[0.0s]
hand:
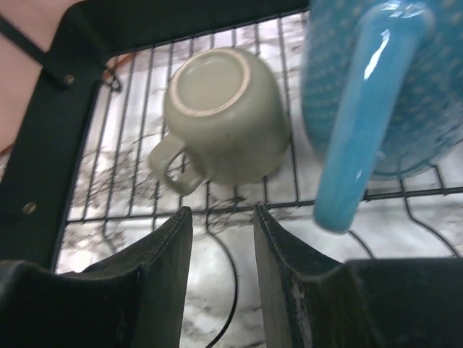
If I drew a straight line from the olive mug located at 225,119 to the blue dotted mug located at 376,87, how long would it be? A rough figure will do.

3 inches

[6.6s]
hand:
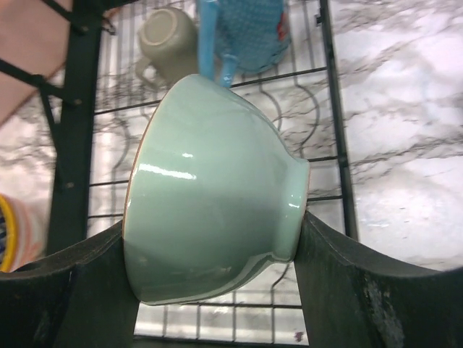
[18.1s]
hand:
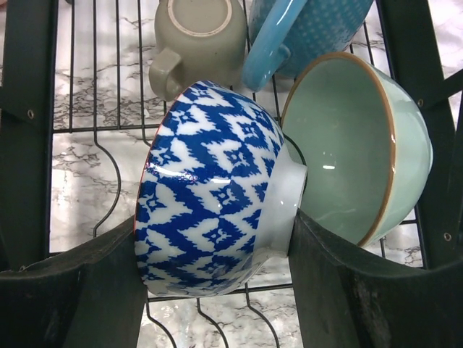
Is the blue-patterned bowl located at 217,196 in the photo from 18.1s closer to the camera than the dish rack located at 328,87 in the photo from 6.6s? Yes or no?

yes

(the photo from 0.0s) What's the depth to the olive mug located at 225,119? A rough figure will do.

5 inches

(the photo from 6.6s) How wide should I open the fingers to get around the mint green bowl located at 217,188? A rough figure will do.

3 inches

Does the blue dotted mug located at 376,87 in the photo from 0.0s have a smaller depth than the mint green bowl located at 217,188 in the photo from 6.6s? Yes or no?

yes

